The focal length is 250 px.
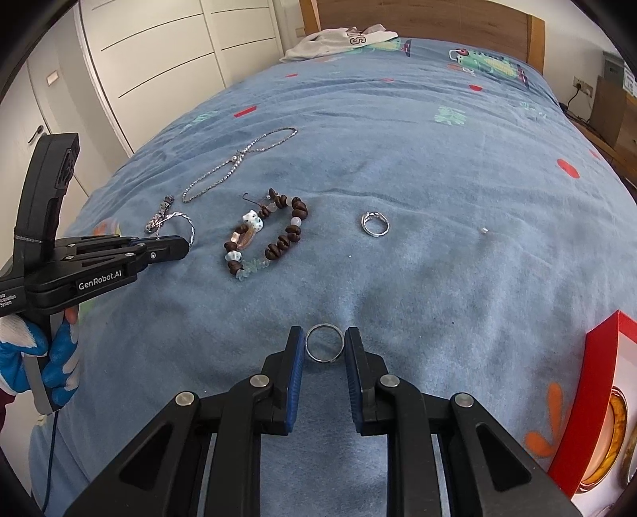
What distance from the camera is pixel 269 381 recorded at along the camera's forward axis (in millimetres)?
75

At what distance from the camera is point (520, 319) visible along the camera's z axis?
0.108 m

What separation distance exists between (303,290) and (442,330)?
81 millimetres

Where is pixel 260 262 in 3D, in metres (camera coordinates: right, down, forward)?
(-0.043, -0.006, 0.161)

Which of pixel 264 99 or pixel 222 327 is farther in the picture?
pixel 264 99

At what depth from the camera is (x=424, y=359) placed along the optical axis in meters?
0.108

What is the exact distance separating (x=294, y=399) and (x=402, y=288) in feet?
0.279

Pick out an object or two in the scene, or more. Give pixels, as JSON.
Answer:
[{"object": "red box", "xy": [597, 397]}, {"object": "plain ring", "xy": [325, 343]}]

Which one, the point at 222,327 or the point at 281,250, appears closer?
the point at 222,327

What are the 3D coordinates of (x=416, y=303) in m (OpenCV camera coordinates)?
(0.050, 0.017, 0.125)

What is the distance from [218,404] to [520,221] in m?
0.223

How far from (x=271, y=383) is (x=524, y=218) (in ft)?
0.692

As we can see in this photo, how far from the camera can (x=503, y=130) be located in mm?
248

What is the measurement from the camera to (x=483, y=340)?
10.6 centimetres

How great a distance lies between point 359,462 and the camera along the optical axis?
8.7 cm

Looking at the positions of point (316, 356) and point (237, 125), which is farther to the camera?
point (237, 125)

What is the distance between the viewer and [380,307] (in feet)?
0.420

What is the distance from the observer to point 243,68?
1110mm
